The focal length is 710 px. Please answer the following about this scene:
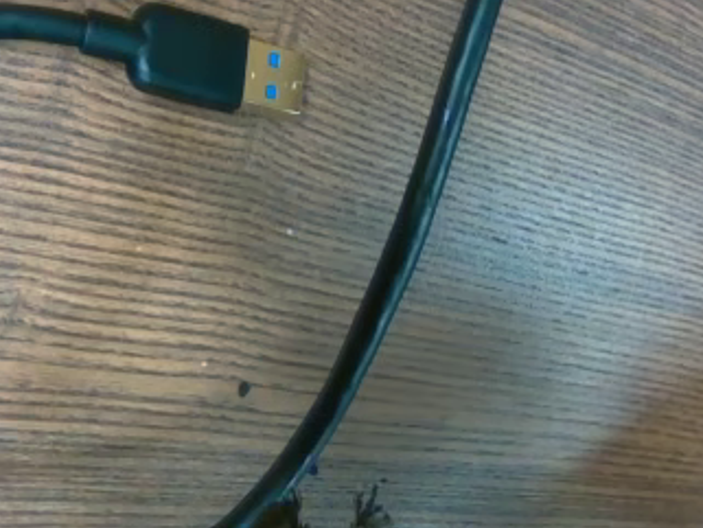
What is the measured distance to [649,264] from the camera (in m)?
0.20

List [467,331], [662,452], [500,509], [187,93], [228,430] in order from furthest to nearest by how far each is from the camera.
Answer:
[662,452] → [500,509] → [467,331] → [228,430] → [187,93]

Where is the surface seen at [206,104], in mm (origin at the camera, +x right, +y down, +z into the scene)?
(-26, -29, 128)

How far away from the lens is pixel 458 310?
174 millimetres

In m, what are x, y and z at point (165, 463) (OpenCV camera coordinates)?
(-0.040, 0.043, 0.150)

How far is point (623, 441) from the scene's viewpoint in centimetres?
21.4

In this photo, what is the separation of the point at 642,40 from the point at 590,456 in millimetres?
116

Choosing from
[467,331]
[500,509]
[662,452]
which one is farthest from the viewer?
[662,452]

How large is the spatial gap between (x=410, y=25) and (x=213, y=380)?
0.280 ft

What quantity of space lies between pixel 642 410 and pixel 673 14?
112 millimetres

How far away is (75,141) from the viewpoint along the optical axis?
0.13m

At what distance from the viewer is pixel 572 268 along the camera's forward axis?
0.19 m

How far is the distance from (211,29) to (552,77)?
8.5 cm

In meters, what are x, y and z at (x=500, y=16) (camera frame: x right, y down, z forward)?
(0.033, -0.054, 0.159)

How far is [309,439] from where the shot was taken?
13.7cm

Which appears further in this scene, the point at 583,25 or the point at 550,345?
the point at 550,345

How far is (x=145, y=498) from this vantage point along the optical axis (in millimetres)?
150

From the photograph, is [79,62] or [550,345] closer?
[79,62]

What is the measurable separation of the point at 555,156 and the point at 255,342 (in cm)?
8.6

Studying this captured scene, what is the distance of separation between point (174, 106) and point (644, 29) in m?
0.12

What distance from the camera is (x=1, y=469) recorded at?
0.14 m

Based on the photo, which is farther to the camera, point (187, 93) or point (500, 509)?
point (500, 509)

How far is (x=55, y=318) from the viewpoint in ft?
0.43
